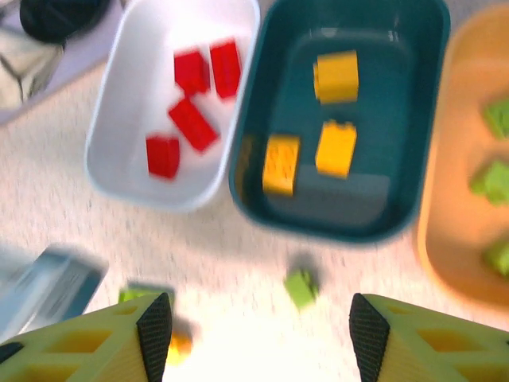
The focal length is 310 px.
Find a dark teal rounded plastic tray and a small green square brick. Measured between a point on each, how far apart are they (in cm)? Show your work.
Dark teal rounded plastic tray: at (398, 37), depth ≈ 32.3 cm
Small green square brick: at (301, 288), depth ≈ 28.8 cm
Gap across the image ≈ 27.3 cm
Depth gap = 32.3 − 28.8 = 3.5 cm
Total distance = √(gap across the image² + depth gap²) = √(27.3² + 3.5²) = 27.5 cm
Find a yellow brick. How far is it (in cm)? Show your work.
Pixel: (278, 178)
Edges: (265, 162), (296, 166)
Size in the image = √((296 − 265)² + (166 − 162)²) = 31 px
Physical size ≈ 3.3 cm
Depth = focal length × physical size / size in the image = 310 × 3.3 / 31 = 33.0 cm
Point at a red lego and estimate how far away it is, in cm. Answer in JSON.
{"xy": [225, 60], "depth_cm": 35.6}
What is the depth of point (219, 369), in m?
0.325
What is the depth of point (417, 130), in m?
0.280
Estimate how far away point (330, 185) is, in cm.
32.3
